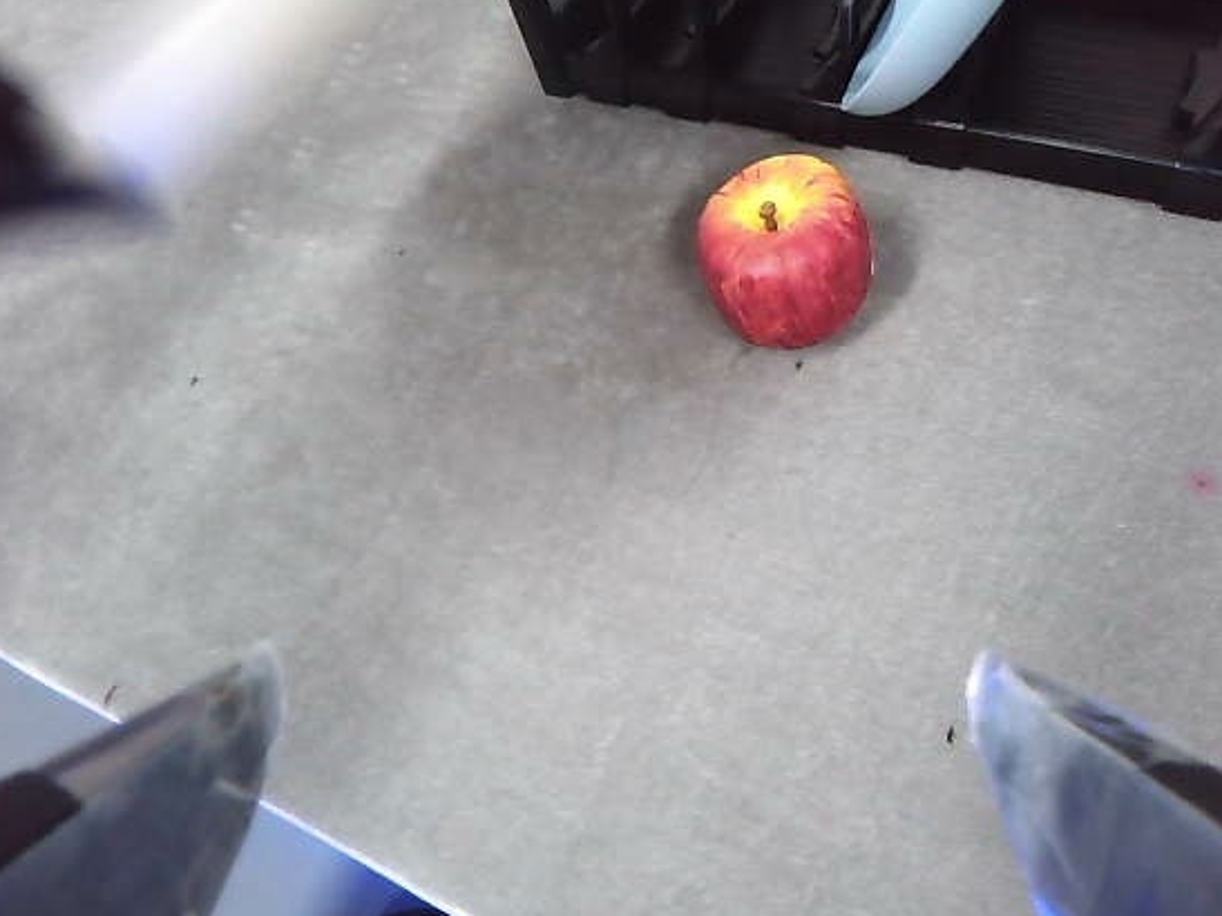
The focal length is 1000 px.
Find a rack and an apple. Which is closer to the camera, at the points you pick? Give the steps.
Rack: at (1066, 97), depth ≈ 45.3 cm
Apple: at (783, 233), depth ≈ 38.3 cm
Comparison: 38.3 < 45.3
Closer to the camera: apple
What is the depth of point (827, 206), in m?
0.382
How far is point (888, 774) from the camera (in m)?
0.354
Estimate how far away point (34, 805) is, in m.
0.088
